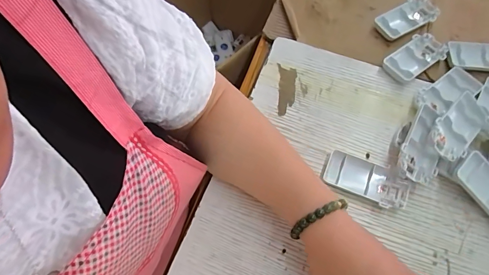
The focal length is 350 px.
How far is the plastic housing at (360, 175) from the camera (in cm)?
40.8
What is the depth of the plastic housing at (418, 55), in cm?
48.3
